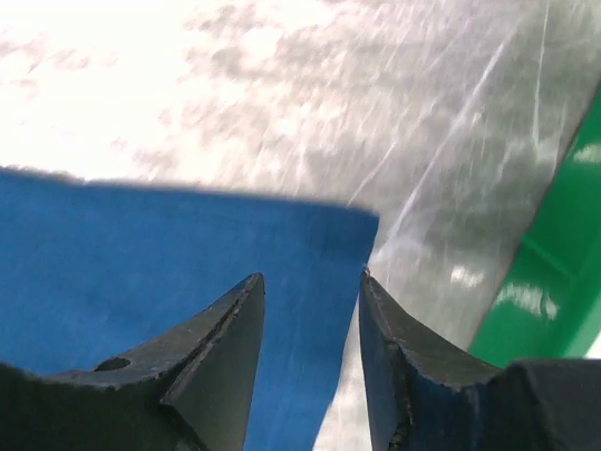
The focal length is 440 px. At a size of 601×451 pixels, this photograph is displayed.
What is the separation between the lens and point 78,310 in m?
0.19

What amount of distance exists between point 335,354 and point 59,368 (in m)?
0.13

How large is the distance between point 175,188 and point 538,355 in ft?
0.48

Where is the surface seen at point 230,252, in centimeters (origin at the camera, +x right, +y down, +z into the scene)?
(-2.9, 1.1, 18.6)

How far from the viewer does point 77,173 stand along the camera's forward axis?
0.17 metres

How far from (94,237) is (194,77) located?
76 mm

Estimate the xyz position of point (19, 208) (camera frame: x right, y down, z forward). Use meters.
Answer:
(-0.108, -0.007, 0.174)

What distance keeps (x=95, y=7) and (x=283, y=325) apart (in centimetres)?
14.3

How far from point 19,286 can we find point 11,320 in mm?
18

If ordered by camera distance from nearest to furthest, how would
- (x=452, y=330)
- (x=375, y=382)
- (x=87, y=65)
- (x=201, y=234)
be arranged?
(x=375, y=382)
(x=87, y=65)
(x=201, y=234)
(x=452, y=330)

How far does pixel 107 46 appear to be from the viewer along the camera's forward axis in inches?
6.04

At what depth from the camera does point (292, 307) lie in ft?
0.65

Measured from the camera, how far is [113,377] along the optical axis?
66 mm

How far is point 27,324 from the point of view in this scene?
19.5 cm

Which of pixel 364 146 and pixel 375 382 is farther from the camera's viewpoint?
pixel 364 146

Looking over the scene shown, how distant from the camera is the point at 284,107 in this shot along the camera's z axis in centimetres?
16.4

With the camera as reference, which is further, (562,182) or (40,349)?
(40,349)

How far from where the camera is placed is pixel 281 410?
0.22 metres

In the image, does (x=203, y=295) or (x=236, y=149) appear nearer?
(x=236, y=149)

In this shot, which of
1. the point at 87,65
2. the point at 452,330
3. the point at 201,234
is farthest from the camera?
the point at 452,330

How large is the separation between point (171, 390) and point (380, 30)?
0.14 m

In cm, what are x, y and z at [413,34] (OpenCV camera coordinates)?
(4.1, -6.9, 15.6)

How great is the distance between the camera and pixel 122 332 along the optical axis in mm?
199
